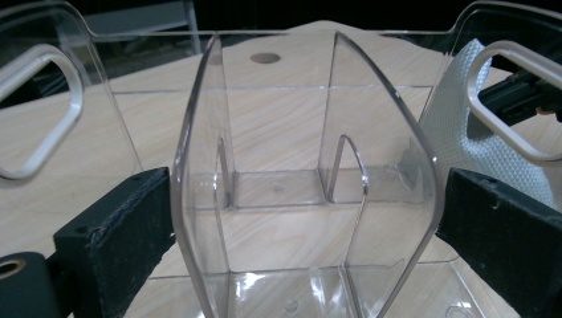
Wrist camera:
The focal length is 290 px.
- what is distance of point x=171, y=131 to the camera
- 315 millimetres
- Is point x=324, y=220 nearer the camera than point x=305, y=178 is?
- yes
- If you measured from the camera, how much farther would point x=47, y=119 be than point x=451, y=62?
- 138 millimetres
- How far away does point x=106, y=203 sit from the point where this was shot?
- 70 millimetres
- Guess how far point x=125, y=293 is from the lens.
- 67 millimetres
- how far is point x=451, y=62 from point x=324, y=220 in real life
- 144 millimetres
